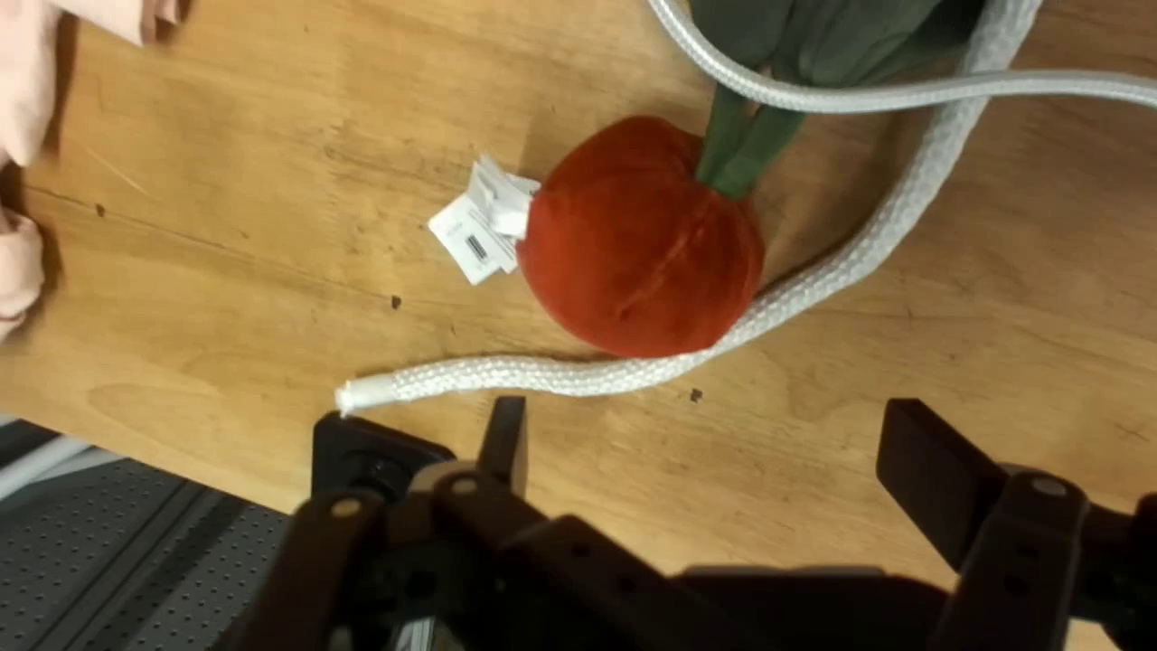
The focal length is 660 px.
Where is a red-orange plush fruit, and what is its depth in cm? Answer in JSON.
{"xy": [640, 250], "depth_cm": 19.1}
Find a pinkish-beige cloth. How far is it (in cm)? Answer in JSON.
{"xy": [22, 114], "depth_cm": 28.7}
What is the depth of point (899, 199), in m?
0.22
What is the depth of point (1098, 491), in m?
0.26
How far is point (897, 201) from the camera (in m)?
0.22
